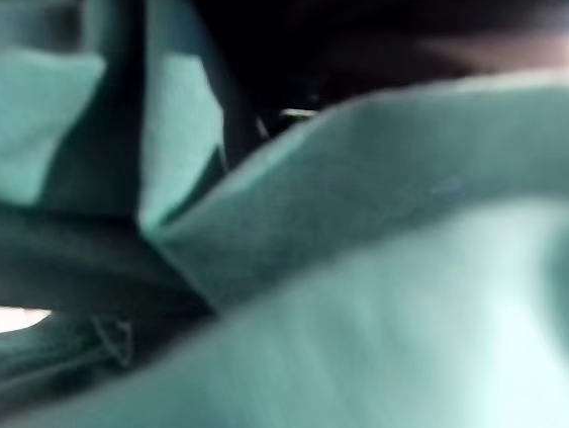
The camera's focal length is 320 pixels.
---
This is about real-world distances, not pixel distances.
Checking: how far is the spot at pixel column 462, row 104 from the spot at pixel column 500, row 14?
25 mm
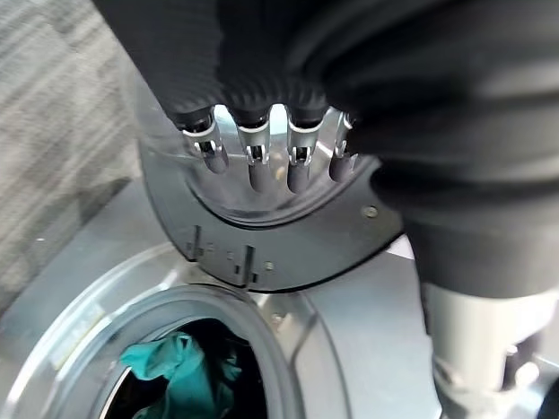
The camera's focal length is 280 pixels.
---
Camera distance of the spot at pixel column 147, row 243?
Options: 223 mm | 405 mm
405 mm
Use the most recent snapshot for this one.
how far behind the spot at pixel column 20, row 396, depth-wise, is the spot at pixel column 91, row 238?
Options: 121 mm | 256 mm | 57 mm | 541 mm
121 mm
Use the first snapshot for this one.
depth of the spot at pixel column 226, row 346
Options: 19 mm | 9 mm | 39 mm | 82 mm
39 mm
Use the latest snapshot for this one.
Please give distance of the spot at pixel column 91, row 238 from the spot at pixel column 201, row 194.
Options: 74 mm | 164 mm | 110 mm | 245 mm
245 mm
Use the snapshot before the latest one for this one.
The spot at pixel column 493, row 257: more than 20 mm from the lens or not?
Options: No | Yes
Yes
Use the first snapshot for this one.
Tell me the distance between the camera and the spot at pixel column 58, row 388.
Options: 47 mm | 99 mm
99 mm
